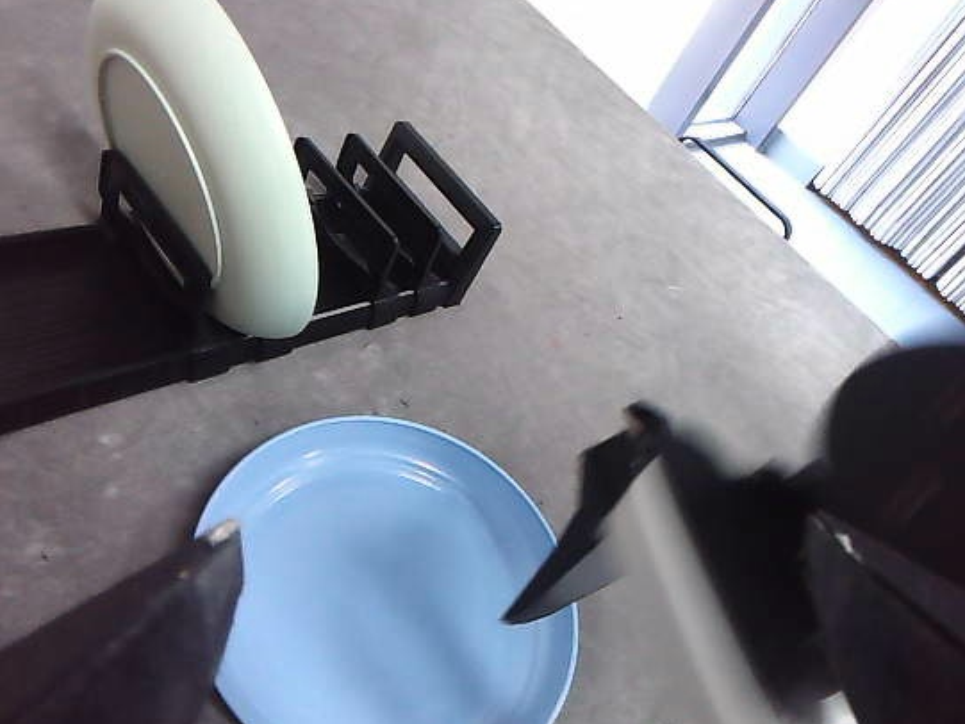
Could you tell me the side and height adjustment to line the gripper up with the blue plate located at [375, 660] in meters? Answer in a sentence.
Move the gripper 0.074 m left and 0.210 m down.

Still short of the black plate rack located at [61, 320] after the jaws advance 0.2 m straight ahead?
Yes

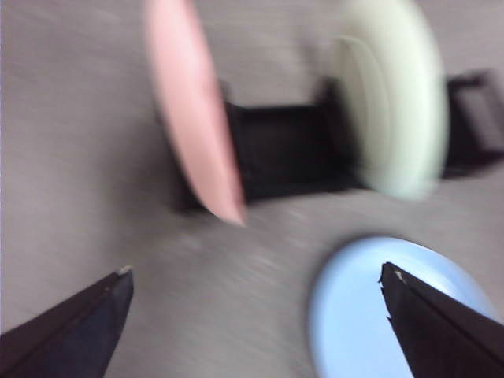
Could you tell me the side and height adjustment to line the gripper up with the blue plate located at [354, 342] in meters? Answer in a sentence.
Move the gripper 0.097 m right and 0.203 m down.

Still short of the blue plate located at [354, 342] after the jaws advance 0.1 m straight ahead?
Yes

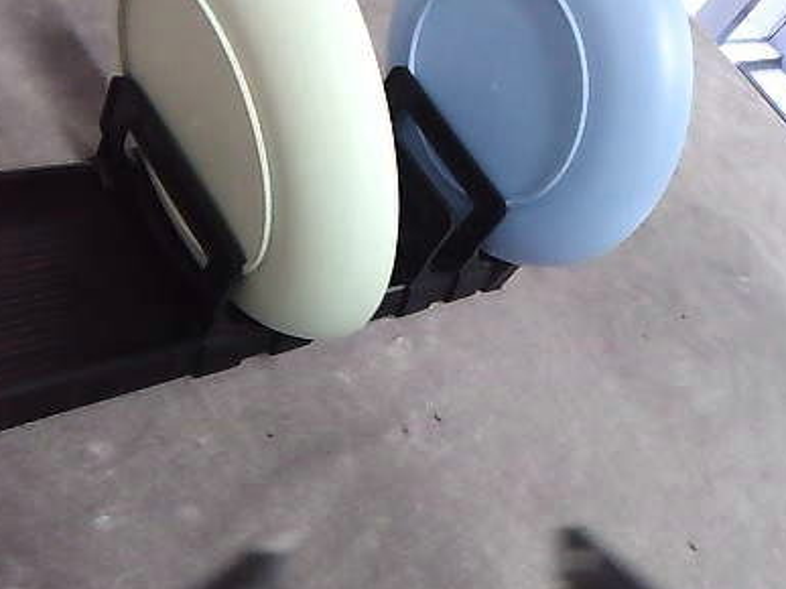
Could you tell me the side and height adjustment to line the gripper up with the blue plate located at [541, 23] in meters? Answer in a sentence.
Move the gripper 0.055 m right and 0.057 m up.

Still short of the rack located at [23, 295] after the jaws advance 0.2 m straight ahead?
Yes

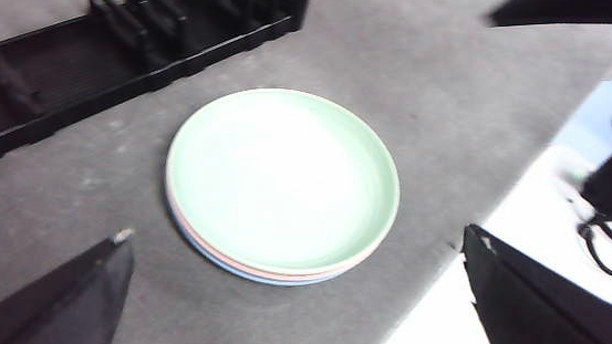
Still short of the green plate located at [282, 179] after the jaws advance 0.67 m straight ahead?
No

